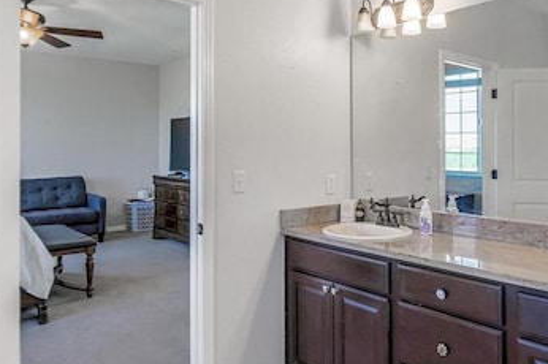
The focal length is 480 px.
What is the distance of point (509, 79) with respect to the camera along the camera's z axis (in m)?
2.22

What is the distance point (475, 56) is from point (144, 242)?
544 centimetres

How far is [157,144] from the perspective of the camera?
7998 millimetres

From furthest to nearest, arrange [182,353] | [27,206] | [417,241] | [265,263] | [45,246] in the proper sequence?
[27,206], [45,246], [182,353], [265,263], [417,241]

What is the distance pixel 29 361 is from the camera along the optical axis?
3.15 metres

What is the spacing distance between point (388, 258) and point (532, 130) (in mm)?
937

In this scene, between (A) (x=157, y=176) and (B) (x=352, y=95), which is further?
(A) (x=157, y=176)

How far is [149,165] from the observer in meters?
7.95

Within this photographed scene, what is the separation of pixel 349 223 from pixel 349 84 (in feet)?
2.87

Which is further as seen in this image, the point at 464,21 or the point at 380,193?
the point at 380,193

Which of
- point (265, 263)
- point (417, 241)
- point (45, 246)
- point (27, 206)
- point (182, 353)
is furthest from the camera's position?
point (27, 206)

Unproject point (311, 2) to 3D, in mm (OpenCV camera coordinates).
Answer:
(227, -1055, 2747)

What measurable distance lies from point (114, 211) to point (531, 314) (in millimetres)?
6878

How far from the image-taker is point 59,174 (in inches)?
282

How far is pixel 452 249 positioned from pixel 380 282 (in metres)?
0.34

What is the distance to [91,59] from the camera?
7.32 metres

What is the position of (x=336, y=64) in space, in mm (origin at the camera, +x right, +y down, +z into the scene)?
(392, -724, 2869)

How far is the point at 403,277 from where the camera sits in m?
2.00

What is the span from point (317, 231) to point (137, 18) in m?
3.68

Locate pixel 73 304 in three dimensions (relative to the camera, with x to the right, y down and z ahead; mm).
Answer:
(-1639, 1008, 4225)

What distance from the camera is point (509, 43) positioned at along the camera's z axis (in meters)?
2.19

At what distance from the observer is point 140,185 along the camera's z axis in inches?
309

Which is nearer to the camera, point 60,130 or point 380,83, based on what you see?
point 380,83
